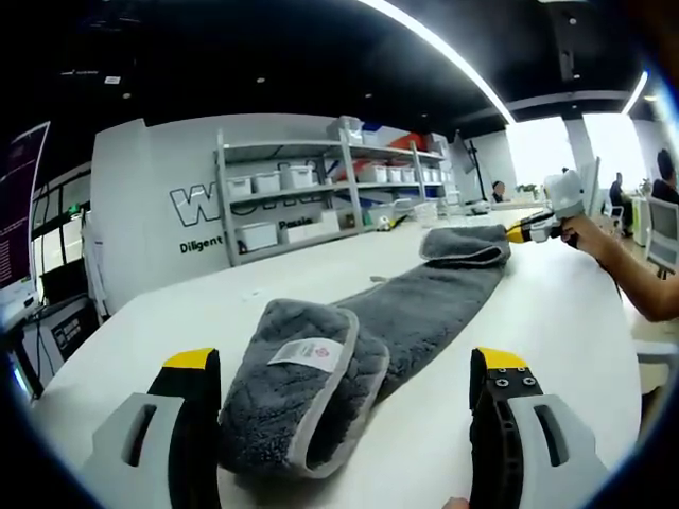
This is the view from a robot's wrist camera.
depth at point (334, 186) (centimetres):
257
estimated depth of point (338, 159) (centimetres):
333
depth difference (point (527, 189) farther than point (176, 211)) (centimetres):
59
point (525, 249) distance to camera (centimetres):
39
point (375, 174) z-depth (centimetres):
306
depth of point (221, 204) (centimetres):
234
